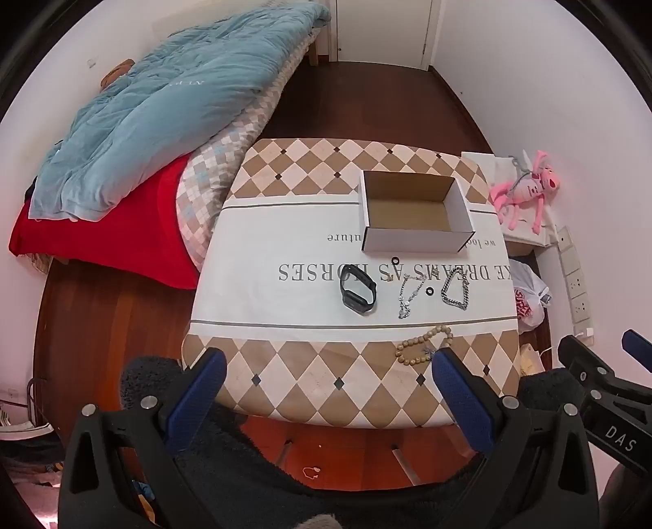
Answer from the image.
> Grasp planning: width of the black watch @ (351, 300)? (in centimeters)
I'd estimate 5.5 centimeters.
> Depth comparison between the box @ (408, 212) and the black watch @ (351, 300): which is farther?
The box, I'd say.
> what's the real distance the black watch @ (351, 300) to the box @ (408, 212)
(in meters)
About 0.212 meters apart.
